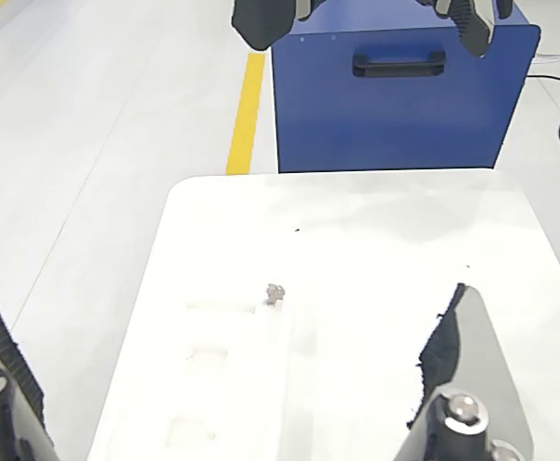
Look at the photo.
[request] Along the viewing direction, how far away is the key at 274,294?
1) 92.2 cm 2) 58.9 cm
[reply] 2) 58.9 cm
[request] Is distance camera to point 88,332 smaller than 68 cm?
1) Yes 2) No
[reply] 2) No
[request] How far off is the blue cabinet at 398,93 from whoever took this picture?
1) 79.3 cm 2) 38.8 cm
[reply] 1) 79.3 cm
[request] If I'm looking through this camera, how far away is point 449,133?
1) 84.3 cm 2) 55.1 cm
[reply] 1) 84.3 cm
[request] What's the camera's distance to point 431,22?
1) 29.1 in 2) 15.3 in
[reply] 1) 29.1 in
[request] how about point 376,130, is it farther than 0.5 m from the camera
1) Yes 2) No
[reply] 1) Yes
